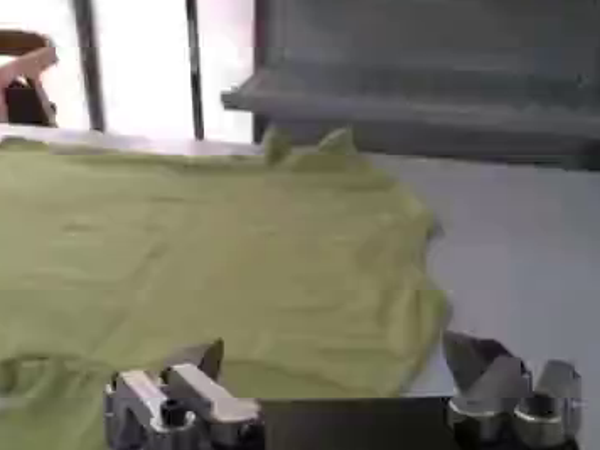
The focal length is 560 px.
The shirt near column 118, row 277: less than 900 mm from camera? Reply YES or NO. YES
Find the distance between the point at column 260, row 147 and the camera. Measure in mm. I'd estimate 679 mm.
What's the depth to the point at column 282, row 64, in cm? Depth: 149.1 cm.
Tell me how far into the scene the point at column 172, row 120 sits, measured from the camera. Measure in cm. Somewhere near 197.7 cm.
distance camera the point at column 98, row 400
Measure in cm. Somewhere near 29.3 cm.
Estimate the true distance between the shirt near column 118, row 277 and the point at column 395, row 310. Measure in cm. Straight line: 19.8 cm.
